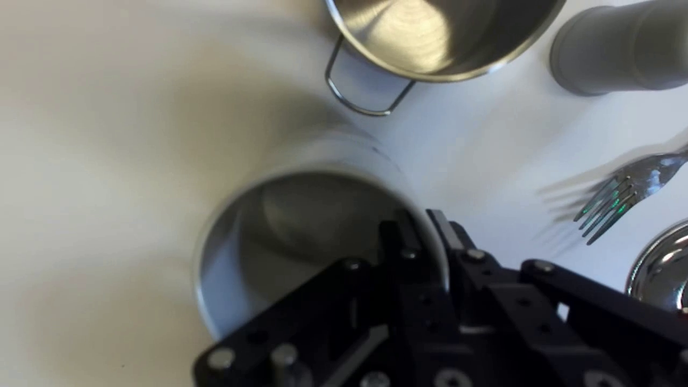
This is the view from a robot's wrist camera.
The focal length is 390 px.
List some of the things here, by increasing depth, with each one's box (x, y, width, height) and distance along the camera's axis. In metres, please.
- gray pepper mill: [550, 0, 138, 96], 0.159 m
- stainless steel pot: [325, 0, 240, 116], 0.216 m
- metal fork: [574, 148, 114, 97], 0.232 m
- shiny metal bowl: [626, 219, 62, 92], 0.243 m

